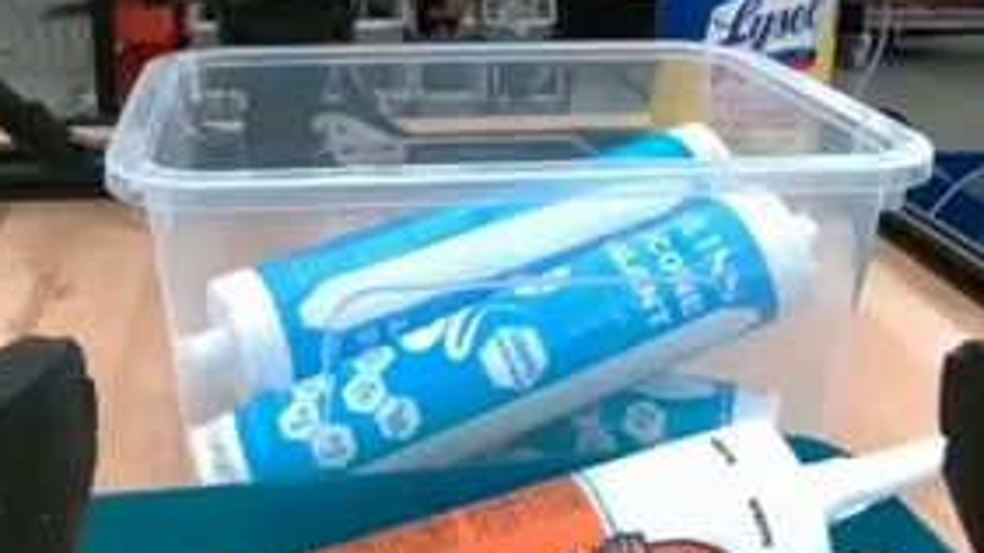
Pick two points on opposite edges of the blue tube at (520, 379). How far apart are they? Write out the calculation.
Actual size ≈ 4.4 cm
Opposite edges: (484, 301), (541, 425)
Apparent size = √((541 − 484)² + (425 − 301)²) = 136 px
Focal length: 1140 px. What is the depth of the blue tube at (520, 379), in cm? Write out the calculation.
Distance = focal length × actual size / apparent size = 1140 × 4.4 / 136 = 36.9 cm
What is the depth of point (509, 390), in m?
0.352
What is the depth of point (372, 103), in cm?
50.5
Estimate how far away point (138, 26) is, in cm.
264.2
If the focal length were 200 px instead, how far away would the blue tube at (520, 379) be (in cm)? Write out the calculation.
Distance = focal length × actual size / apparent size = 200 × 4.4 / 136 = 6.5 cm
